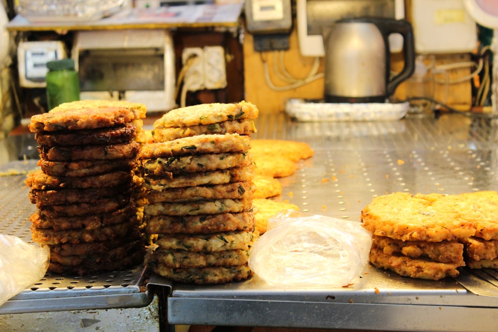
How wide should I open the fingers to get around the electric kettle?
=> It measures about 0.22 m.
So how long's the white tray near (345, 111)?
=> 0.30 m or so.
